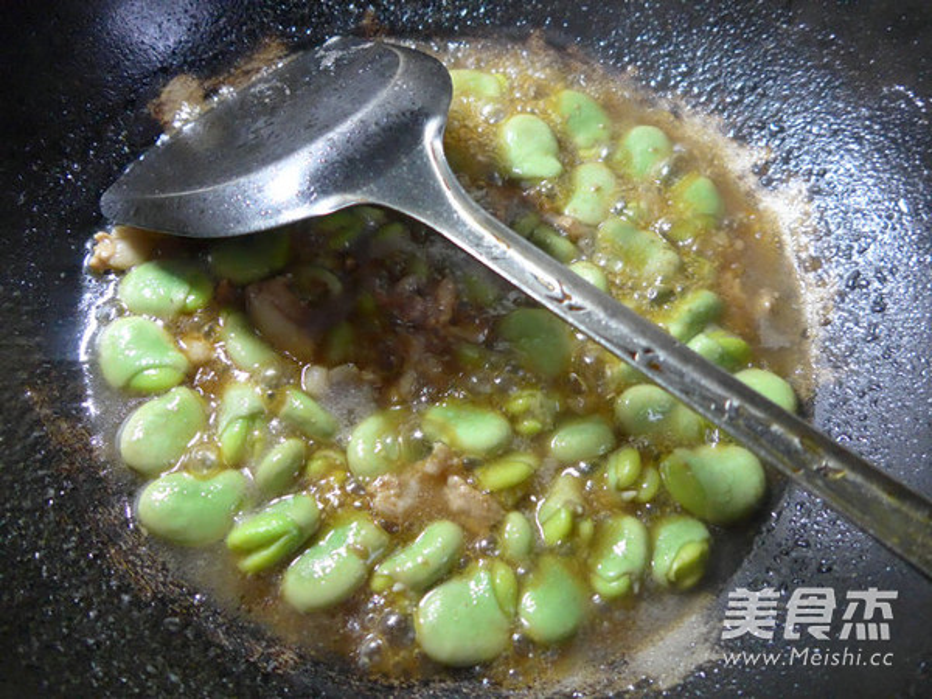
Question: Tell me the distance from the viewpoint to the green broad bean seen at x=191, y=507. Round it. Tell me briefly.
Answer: The z-distance from the camera to the green broad bean seen at x=191, y=507 is 29 centimeters.

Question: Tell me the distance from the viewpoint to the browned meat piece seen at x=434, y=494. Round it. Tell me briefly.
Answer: The z-distance from the camera to the browned meat piece seen at x=434, y=494 is 29 centimeters.

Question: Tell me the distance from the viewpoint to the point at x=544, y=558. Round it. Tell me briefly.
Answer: The z-distance from the camera to the point at x=544, y=558 is 29 centimeters.

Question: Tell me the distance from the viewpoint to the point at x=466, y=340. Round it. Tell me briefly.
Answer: The z-distance from the camera to the point at x=466, y=340 is 31 centimeters.

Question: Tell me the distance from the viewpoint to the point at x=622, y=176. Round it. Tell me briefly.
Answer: The z-distance from the camera to the point at x=622, y=176 is 34 centimeters.

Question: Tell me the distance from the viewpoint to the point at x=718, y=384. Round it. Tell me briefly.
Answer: The z-distance from the camera to the point at x=718, y=384 is 25 centimeters.

